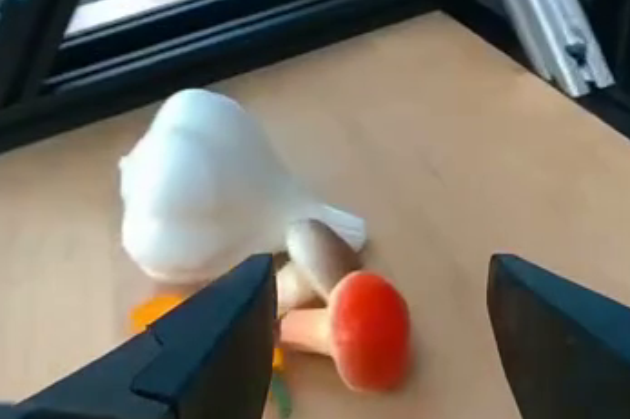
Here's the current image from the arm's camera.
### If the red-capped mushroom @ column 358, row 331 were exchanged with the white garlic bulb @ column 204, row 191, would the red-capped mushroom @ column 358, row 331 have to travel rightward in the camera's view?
no

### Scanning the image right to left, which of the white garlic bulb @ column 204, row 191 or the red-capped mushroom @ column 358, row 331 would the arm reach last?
the white garlic bulb

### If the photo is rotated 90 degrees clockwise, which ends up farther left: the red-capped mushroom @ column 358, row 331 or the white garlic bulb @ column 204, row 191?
the red-capped mushroom

